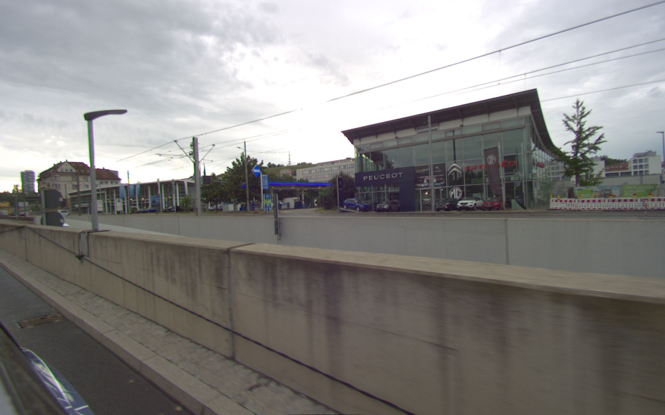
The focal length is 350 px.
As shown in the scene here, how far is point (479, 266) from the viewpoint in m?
10.6

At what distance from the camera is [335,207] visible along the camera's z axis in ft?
181

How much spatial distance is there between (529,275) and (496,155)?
29.5 metres

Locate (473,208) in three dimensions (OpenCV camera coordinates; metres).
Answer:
(15.62, 0.16, 36.88)

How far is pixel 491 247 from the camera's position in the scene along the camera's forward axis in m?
10.4

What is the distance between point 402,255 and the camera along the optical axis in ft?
40.6

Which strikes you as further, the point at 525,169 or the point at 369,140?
the point at 369,140

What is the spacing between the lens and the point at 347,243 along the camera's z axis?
14013mm

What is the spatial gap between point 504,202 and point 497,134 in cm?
892

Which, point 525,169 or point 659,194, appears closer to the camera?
point 659,194

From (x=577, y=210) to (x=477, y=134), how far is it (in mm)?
14104

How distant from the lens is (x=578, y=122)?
133 ft

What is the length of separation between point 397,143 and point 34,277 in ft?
146

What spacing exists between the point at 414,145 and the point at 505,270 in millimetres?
37562

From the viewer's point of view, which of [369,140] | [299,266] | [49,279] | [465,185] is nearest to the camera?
[49,279]

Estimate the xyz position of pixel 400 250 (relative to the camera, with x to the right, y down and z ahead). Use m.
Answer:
(2.62, 1.56, 12.43)

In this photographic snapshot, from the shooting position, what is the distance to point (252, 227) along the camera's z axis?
59.3 ft

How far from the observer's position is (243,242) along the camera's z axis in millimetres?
18715

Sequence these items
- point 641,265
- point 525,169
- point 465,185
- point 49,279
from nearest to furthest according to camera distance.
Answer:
point 49,279
point 641,265
point 525,169
point 465,185

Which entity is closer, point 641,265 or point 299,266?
point 641,265

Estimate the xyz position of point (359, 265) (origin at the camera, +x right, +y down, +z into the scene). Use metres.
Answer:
(1.26, 2.29, 13.67)

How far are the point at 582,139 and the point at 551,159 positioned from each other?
40.2ft

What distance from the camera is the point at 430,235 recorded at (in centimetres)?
1167
